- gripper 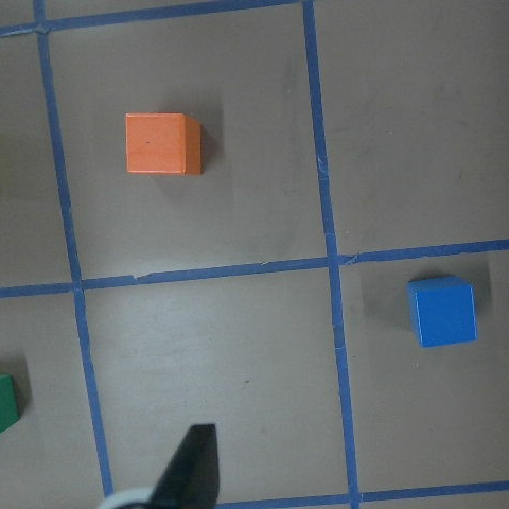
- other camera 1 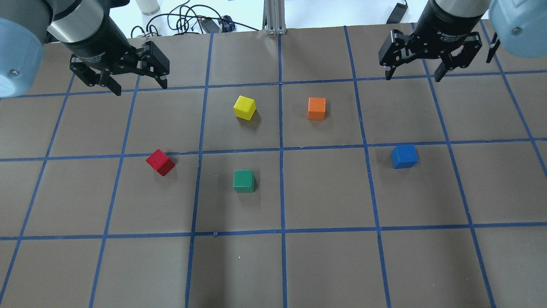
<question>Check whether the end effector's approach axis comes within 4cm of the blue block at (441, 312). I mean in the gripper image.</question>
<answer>No</answer>
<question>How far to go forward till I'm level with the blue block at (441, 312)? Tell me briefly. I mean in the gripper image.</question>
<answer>Approx. 25.6cm.</answer>
